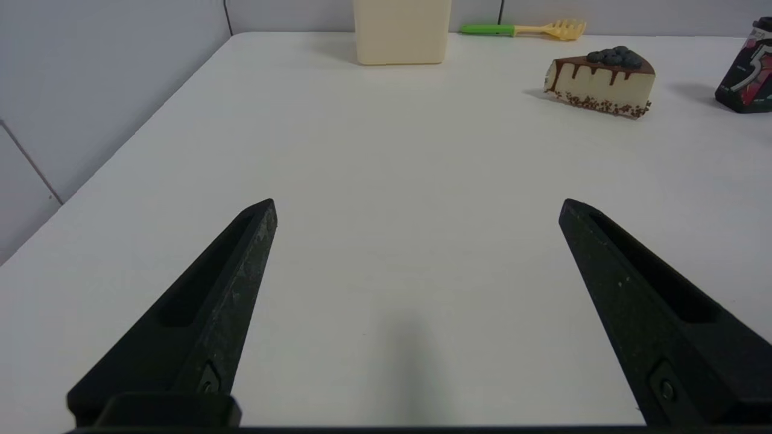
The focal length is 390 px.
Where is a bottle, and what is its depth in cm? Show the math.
Pixel: (400, 25)
Edge pixels: (356, 32), (447, 32)
Apparent size = 447 − 356 = 91 px
Real size ≈ 10.7 cm
Depth = focal length × real size ÷ apparent size = 390 × 10.7 ÷ 91 = 45.9 cm
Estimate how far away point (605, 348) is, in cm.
19.6
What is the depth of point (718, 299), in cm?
21.8
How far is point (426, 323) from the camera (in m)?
0.207
